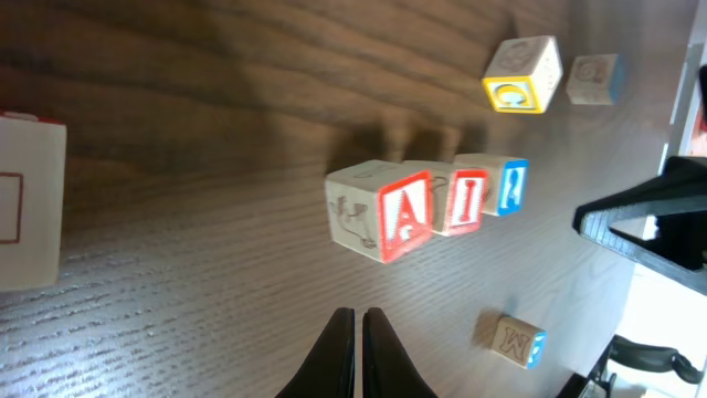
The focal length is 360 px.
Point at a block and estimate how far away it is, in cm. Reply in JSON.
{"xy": [524, 72], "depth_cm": 19.0}
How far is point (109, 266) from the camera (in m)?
0.100
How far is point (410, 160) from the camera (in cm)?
17.6
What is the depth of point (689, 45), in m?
0.677
